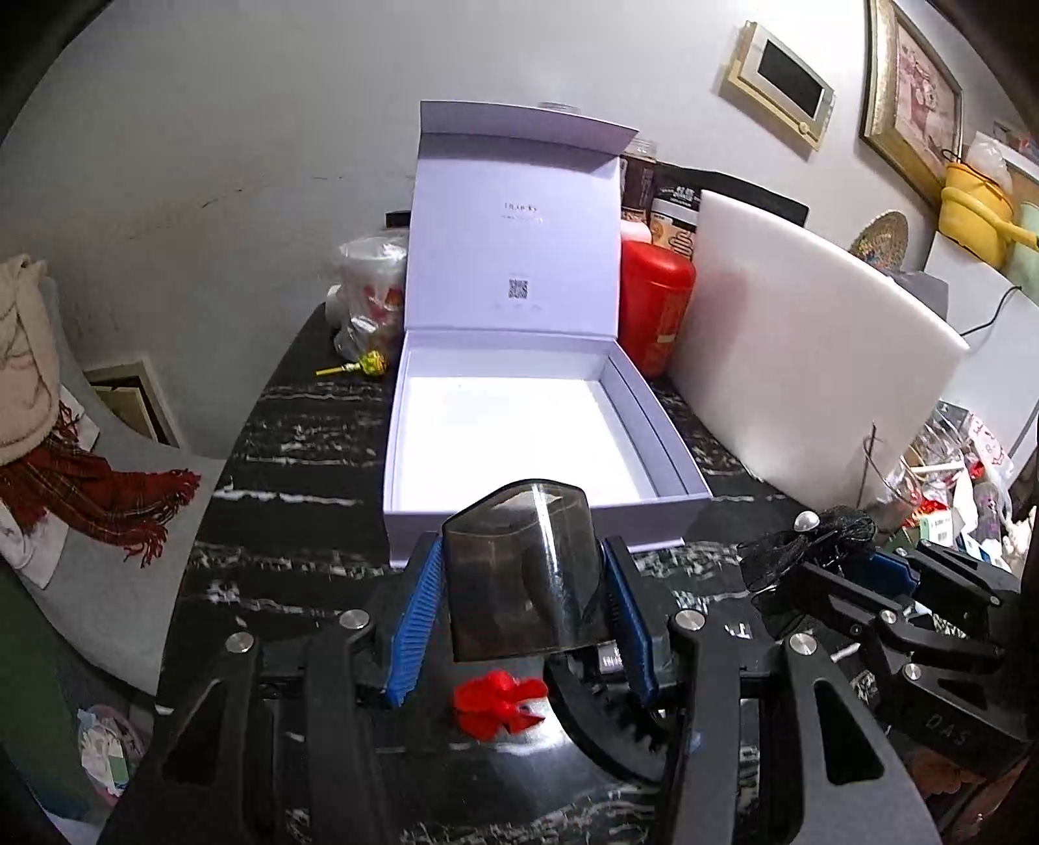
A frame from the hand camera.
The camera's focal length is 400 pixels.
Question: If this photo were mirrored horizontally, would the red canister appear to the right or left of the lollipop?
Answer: Left

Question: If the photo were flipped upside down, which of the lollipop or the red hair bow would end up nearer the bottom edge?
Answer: The lollipop

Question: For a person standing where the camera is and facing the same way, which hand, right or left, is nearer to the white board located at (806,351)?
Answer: Right

